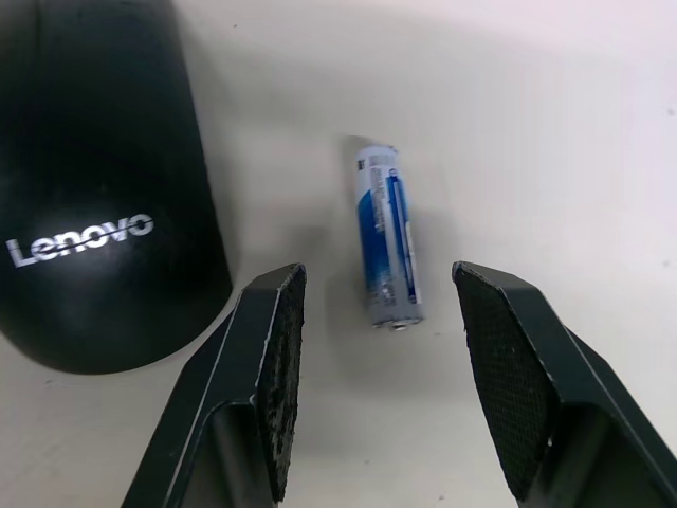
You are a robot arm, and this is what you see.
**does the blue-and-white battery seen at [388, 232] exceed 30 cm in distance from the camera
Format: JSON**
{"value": false}

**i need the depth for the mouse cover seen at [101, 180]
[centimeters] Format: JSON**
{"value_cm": 9.4}

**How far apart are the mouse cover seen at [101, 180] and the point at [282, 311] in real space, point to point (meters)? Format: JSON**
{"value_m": 0.053}

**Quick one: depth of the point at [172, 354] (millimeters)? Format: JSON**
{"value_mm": 104}

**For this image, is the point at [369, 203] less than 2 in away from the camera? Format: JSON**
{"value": false}

